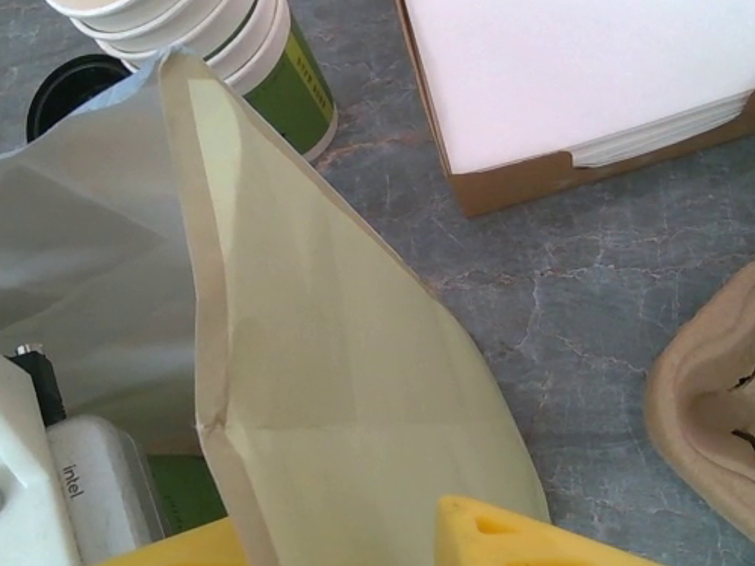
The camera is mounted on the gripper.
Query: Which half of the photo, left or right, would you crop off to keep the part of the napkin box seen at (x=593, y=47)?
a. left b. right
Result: a
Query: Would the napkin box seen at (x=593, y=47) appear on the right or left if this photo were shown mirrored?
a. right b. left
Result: b
